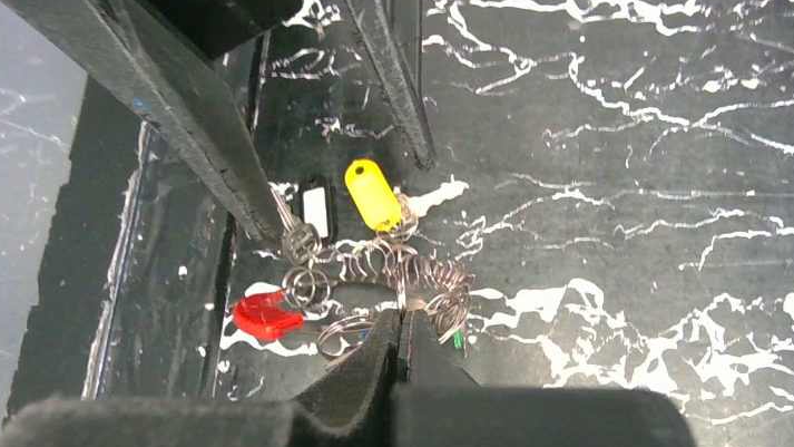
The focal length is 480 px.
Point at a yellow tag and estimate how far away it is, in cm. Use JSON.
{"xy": [370, 191], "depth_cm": 27.0}
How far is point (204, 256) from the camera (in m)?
0.294
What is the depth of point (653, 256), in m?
0.264
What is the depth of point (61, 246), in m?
0.304
